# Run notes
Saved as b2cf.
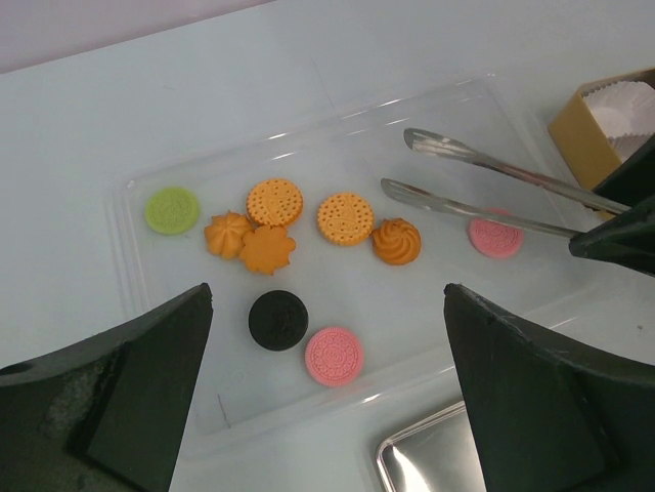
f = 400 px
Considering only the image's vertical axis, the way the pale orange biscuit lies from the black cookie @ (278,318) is up.
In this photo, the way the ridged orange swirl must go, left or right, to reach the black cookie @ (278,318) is left.
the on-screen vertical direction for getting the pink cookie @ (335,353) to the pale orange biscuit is up
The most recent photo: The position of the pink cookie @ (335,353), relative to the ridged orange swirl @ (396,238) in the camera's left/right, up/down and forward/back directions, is 5.1cm left, 8.7cm down and 2.6cm back.
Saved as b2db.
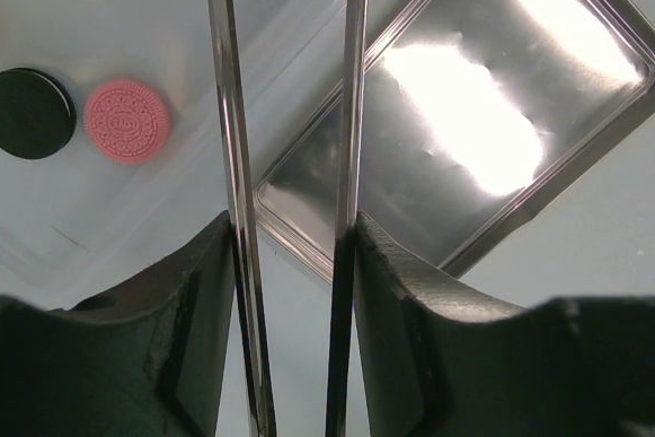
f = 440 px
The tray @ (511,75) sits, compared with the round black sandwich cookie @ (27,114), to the right in the photo.
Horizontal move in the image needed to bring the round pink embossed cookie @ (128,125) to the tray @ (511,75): right.
